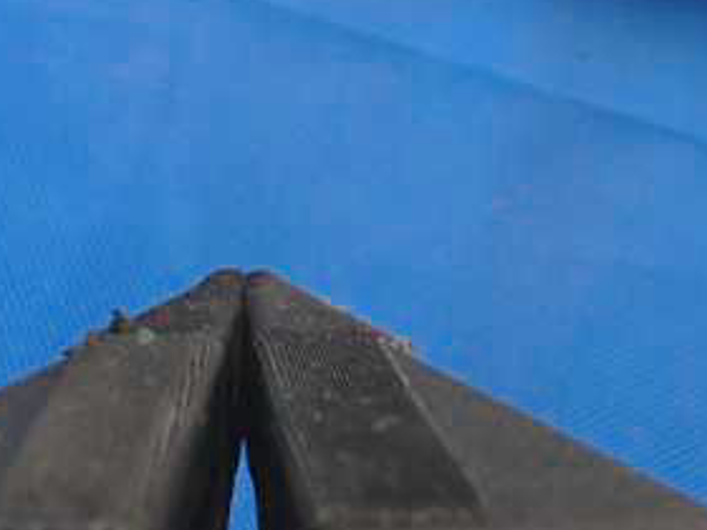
Taking the point at (x=41, y=415) as the closer one, how much farther is the point at (x=410, y=324) in meters? Roughly is fine. 0.16m.
Work out how much farther the point at (x=299, y=64) lies from the camera than the point at (x=629, y=453) does. (Unit: meters) Roughly is fine. 0.04m.
Give me the range from the camera to the point at (x=178, y=114). (Unit: meters) Roughly is fine. 0.28m.
